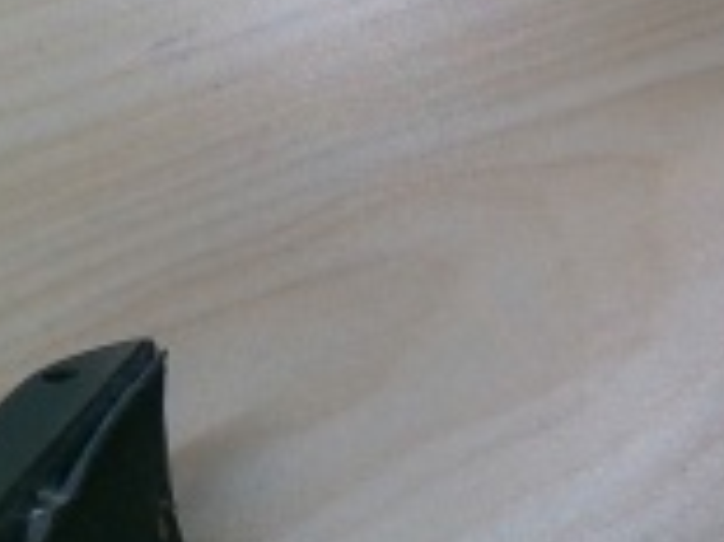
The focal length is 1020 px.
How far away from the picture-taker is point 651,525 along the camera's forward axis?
102 millimetres

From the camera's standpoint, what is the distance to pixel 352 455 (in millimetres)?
109

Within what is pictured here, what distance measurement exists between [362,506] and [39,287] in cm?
4.8

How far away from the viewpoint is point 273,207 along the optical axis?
12.7 cm

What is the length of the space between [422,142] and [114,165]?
39mm

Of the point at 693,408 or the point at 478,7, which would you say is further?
the point at 478,7

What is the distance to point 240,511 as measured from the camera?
10.7 centimetres

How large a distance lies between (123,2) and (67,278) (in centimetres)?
4.6

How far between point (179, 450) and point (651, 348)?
5.4 centimetres

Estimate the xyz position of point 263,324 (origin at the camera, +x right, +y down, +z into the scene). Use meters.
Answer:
(-0.011, 0.006, 0.119)

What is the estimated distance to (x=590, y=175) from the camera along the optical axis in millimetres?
127

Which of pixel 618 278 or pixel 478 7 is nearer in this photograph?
pixel 618 278

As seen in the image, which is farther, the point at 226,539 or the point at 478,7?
the point at 478,7

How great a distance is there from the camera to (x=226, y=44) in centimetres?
14.3

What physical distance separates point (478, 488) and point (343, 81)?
5.9cm

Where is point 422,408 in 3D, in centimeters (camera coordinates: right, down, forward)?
(0.7, 1.5, 11.1)

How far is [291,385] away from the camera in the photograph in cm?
11.4

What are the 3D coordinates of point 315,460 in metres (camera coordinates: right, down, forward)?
(-0.005, 0.021, 0.109)

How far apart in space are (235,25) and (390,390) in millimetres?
60

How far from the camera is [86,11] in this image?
14.8cm

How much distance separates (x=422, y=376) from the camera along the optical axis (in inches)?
4.47
